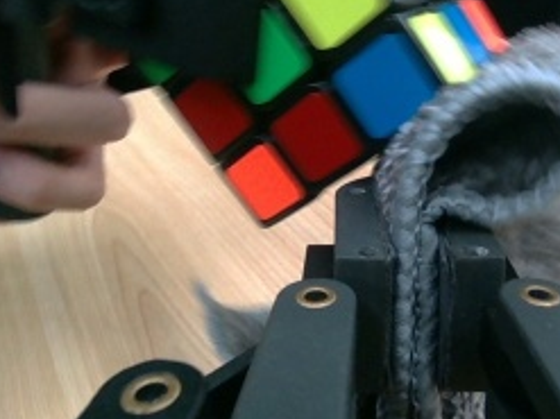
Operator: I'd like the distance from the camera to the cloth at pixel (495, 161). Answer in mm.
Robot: 84 millimeters.
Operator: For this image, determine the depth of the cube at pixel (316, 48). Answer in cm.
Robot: 8.8 centimeters.
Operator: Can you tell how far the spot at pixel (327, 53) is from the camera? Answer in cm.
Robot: 8.8 centimeters.
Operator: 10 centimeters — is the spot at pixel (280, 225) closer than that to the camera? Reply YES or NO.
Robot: NO.
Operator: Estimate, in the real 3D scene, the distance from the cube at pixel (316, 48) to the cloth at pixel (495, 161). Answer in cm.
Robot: 3.8 centimeters.
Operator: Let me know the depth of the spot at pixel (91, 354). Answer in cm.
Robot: 24.4 centimeters.
